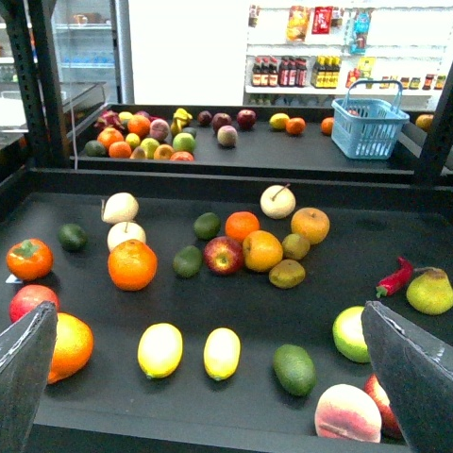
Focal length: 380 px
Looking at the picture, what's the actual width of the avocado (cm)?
Best guess: 6 cm.
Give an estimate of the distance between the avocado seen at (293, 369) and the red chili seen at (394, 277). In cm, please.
Roughly 34 cm.
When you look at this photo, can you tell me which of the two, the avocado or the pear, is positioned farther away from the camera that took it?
Looks like the pear.
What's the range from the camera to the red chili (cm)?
Around 72 cm.
